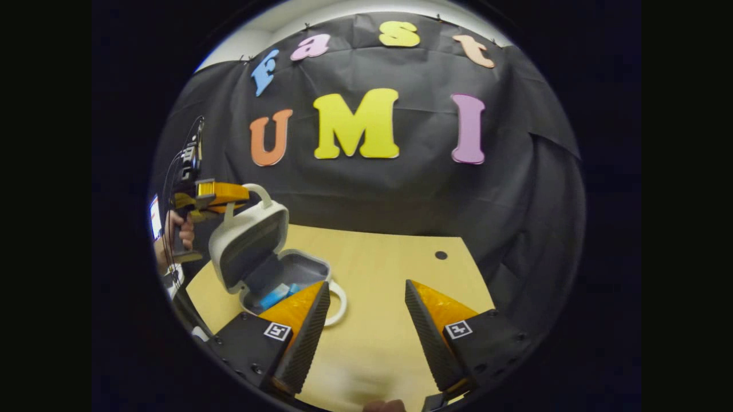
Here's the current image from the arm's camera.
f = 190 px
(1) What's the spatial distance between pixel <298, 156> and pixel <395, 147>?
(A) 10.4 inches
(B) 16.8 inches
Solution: (B) 16.8 inches
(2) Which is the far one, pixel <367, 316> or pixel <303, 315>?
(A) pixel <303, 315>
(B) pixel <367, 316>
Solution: (B) pixel <367, 316>
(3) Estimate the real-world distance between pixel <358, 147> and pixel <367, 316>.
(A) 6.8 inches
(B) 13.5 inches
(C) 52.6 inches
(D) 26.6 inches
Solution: (D) 26.6 inches
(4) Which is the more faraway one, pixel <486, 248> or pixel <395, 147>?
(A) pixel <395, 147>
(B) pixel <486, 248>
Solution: (B) pixel <486, 248>
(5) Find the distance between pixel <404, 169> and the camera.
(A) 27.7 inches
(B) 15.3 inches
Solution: (A) 27.7 inches
